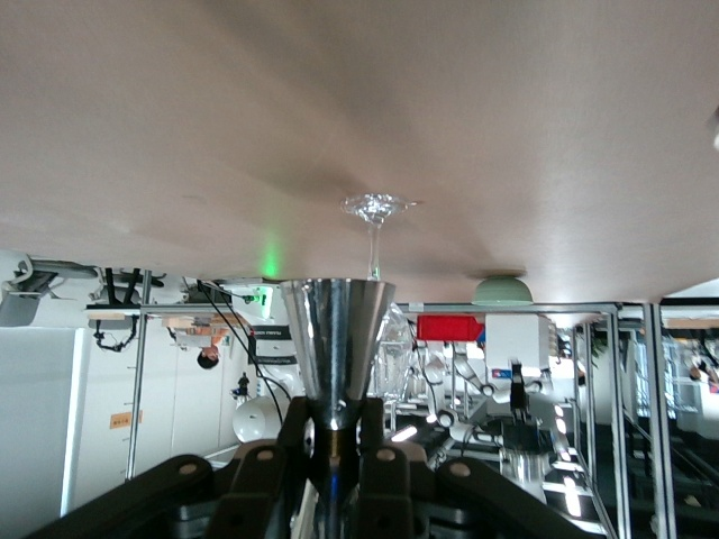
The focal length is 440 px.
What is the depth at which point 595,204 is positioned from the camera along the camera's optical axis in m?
0.436

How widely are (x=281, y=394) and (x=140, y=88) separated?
932 mm

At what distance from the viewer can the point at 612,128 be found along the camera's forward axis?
27.8 cm

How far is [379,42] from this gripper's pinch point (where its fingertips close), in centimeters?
17.5

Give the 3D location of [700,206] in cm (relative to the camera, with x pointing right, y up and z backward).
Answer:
(33.9, 6.9, -43.3)

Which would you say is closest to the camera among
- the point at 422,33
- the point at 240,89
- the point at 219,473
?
the point at 219,473

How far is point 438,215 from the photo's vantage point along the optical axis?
19.07 inches

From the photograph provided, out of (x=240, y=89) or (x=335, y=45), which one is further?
(x=240, y=89)

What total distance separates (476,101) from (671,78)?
98 millimetres

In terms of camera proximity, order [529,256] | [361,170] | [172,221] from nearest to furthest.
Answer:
[361,170]
[172,221]
[529,256]

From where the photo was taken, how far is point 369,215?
0.458 metres

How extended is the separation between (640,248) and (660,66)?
0.507 metres

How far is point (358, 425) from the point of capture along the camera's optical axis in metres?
0.142

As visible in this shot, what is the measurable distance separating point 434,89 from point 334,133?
0.080m

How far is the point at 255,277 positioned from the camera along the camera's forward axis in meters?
1.052

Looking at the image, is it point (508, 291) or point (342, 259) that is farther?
point (508, 291)

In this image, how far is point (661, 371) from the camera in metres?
1.385

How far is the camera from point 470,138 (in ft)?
0.973

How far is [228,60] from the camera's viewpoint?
0.707 ft

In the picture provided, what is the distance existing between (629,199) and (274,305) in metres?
0.843

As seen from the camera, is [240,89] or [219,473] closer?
[219,473]

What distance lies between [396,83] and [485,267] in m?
0.663

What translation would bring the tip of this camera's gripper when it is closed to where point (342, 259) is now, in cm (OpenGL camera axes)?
(-2.8, 8.8, -62.7)

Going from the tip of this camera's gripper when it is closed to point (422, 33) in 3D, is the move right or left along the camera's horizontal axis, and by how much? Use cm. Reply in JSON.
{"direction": "right", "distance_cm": 3.7}

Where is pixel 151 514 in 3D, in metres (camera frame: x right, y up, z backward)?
(-0.047, -0.054, -0.096)

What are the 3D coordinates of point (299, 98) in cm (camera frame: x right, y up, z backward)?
(-3.7, 10.1, -25.0)

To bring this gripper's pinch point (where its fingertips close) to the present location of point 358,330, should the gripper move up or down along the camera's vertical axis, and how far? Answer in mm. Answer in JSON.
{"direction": "up", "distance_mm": 44}
